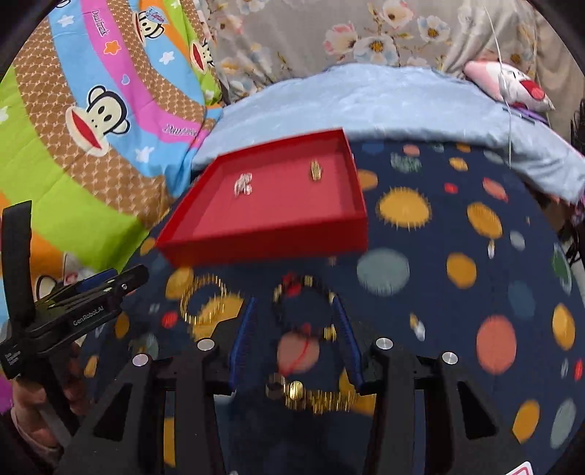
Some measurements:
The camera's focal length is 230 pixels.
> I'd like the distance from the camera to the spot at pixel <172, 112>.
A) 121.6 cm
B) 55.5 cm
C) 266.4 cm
B
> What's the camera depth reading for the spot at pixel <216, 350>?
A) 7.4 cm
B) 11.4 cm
A
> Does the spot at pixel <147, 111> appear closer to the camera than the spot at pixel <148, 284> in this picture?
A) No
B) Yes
A
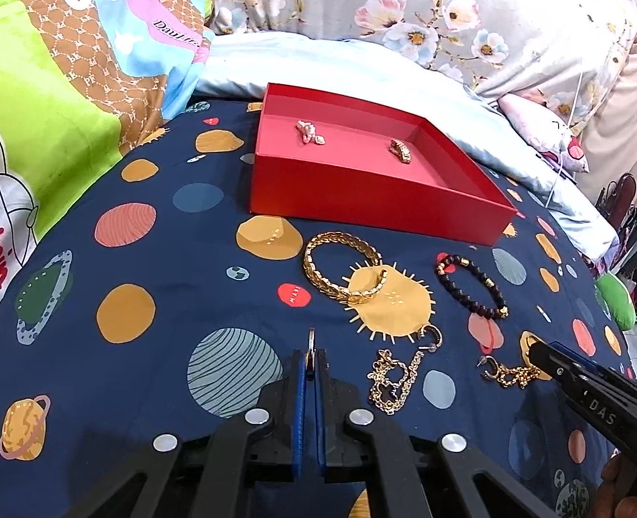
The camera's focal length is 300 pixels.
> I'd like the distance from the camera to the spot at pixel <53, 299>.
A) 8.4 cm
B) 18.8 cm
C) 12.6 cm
C
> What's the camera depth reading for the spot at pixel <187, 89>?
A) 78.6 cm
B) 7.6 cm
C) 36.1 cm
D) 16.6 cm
C
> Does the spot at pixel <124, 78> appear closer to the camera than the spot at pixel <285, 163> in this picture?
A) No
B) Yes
A
